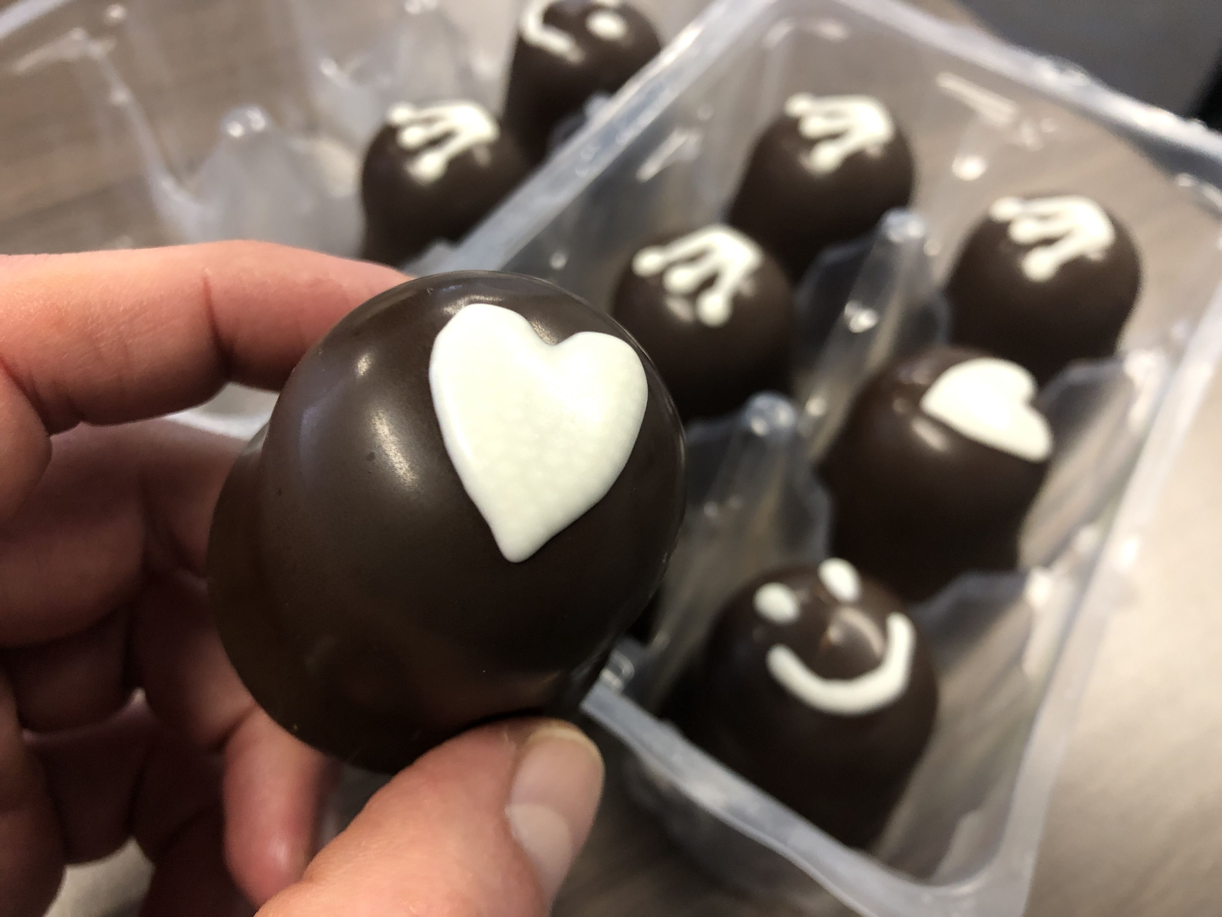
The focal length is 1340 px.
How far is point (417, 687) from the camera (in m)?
0.109
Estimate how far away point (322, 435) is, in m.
0.105
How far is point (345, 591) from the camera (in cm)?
10.5
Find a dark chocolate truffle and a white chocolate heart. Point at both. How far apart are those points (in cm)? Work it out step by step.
Dark chocolate truffle: pixel (446, 517), depth ≈ 10.2 cm
White chocolate heart: pixel (534, 421), depth ≈ 10.5 cm
Difference across the image ≈ 1.0 cm
Depth difference = 10.5 - 10.2 = 0.3 cm
Distance = √(difference across the image² + depth difference²) = √(1.0² + 0.3²) = 1.0 cm
